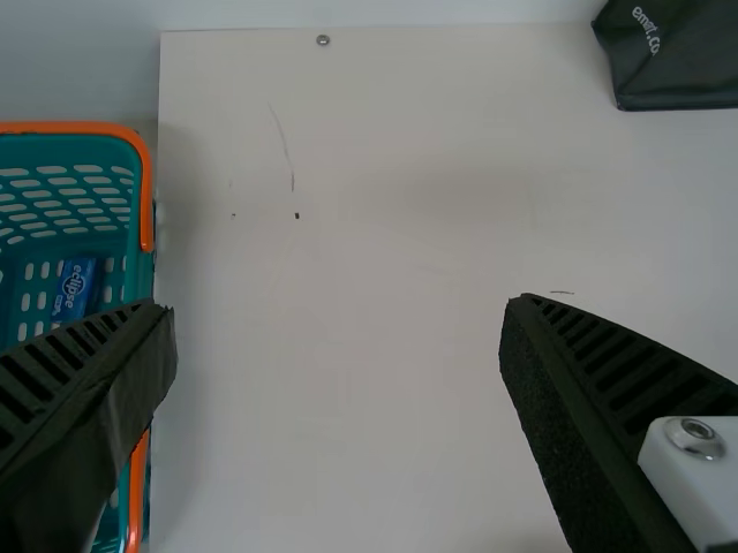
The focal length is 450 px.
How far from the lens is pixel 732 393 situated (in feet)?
0.24

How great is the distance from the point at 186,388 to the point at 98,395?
31.3 cm

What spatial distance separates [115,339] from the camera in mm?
94

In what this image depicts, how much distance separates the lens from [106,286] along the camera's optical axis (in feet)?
1.71

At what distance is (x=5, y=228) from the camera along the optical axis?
1.581 ft

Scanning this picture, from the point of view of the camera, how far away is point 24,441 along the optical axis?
0.07 meters

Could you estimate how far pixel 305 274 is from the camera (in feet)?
1.33

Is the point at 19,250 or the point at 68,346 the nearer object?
the point at 68,346

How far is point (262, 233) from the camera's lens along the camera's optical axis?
1.354 feet

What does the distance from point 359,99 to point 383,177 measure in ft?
0.31

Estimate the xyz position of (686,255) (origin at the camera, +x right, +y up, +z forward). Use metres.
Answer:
(0.314, 0.014, 0.441)

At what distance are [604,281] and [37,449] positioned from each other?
452 millimetres

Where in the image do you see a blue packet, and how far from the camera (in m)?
(76, 287), 0.497 m

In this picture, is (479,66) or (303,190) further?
(479,66)

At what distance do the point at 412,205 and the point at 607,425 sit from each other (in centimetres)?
37.1

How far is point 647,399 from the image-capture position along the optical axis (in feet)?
0.25

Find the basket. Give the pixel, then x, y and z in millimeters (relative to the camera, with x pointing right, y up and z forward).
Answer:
(145, 195), at (-173, 58, 347)

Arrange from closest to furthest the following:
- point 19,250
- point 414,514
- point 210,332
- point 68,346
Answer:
1. point 68,346
2. point 414,514
3. point 210,332
4. point 19,250

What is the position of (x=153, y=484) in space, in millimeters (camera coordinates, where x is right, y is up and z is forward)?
(-166, -166, 343)
